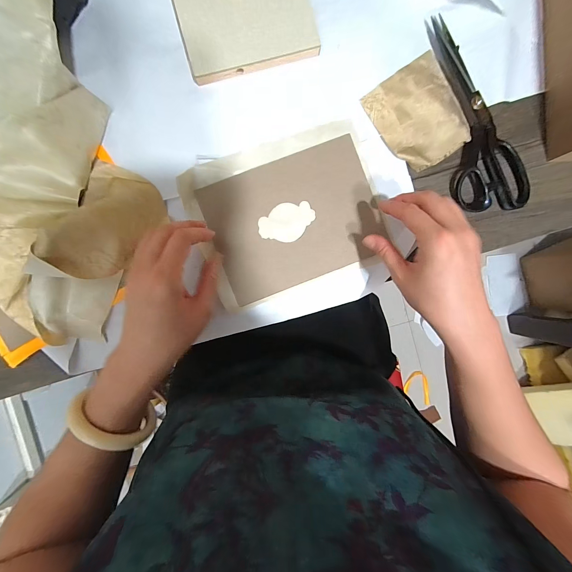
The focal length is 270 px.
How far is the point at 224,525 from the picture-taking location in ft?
0.522

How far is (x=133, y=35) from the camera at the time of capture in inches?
12.95

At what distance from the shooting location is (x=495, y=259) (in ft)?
3.570

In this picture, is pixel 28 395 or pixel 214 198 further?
pixel 28 395

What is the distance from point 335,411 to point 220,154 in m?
0.310

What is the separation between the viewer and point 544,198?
0.347 metres

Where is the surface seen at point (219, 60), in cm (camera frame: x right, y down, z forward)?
(-7.8, -26.5, 32.0)

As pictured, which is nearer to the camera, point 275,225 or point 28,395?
point 275,225

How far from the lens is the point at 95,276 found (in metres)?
0.281

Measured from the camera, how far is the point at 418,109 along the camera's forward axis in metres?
0.332

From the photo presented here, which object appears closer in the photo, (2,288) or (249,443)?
(249,443)

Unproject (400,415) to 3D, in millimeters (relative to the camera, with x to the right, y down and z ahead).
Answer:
(101, 114, 241)

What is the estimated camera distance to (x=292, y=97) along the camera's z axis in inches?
13.05

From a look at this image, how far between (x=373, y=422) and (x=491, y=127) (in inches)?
14.44

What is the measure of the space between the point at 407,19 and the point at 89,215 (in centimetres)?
43.3

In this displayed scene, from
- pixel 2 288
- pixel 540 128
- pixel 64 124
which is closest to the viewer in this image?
pixel 64 124

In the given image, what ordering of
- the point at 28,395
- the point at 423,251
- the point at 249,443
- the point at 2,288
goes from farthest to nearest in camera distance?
1. the point at 28,395
2. the point at 2,288
3. the point at 423,251
4. the point at 249,443

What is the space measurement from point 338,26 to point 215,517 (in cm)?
49.3

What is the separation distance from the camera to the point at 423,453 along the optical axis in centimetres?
20.2

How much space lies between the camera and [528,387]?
3.727 feet

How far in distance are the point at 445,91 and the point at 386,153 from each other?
10.5 cm

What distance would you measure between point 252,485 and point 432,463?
0.419 ft

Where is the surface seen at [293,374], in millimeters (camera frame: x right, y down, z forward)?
(10, 115, 352)
